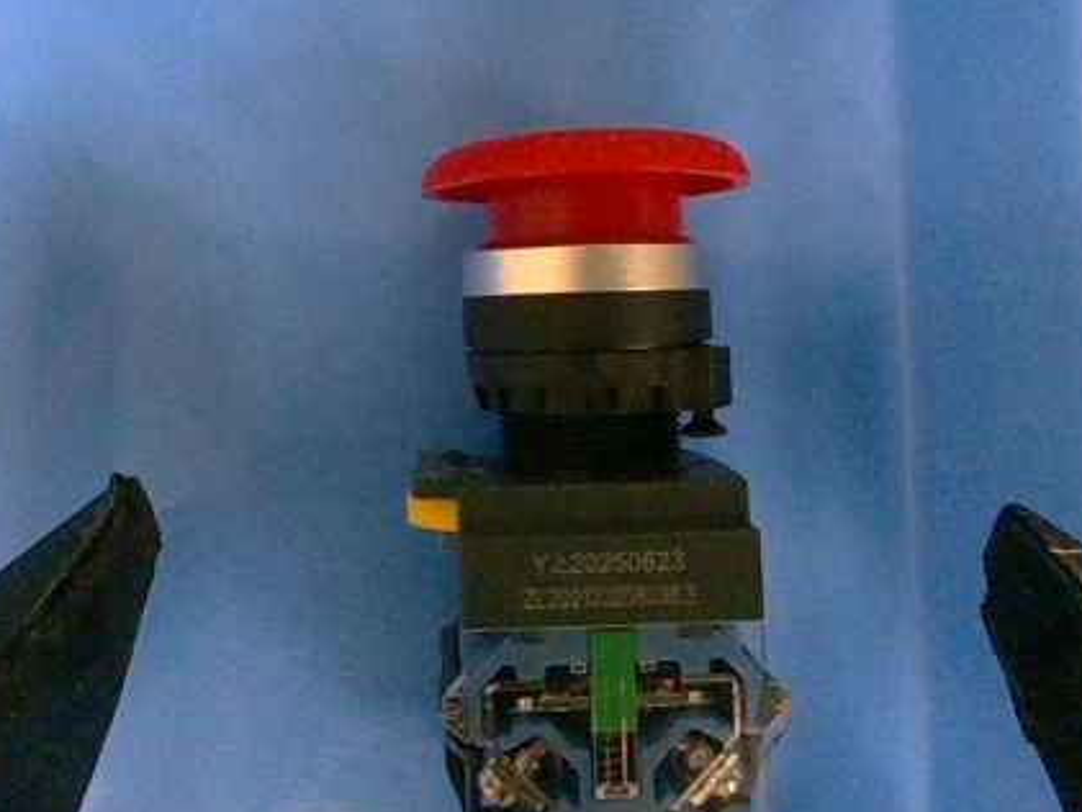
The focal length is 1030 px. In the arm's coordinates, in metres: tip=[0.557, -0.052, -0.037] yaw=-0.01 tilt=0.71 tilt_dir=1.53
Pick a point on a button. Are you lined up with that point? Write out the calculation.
Button: pixel (587, 497)
Where the gripper would land, going straight down: (545, 494)
Offset right in the picture ~ 0.004 m
Offset up in the picture ~ -0.001 m
Picture right, in the arm's axes = (cos(yaw), sin(yaw)) = (cos(-0.01), sin(-0.01)) = (1.000, -0.010)
Picture up, in the arm's axes = (-sin(yaw), cos(yaw)) = (0.010, 1.000)
Move = offset right * picture right + offset up * picture up = 0.004 * (1.000, -0.010) + (-0.001) * (0.010, 1.000) = (0.004, -0.001) m
Goal = tip + move = (0.557, -0.052) + (0.004, -0.001) = (0.561, -0.053) m
Length of the move = sqrt(0.004**2 + (-0.001)**2) = 0.004 m
Lined up (within 0.02 m)? 0.004 < 0.02, so yes
